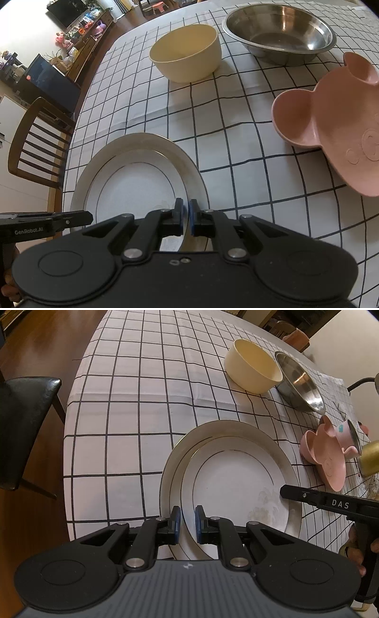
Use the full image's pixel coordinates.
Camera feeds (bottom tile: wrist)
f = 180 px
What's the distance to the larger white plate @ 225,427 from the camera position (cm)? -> Somewhere near 20.5 cm.
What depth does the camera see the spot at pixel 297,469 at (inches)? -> It's roughly 11.4 in from the lens.
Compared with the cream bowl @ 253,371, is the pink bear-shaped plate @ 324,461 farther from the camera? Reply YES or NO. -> YES.
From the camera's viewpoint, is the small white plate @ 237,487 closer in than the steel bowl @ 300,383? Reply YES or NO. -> YES.
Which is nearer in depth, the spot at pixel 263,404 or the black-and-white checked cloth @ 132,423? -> The black-and-white checked cloth @ 132,423, by the look of it.
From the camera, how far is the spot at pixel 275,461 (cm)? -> The camera is 22.4 cm from the spot at pixel 275,461.
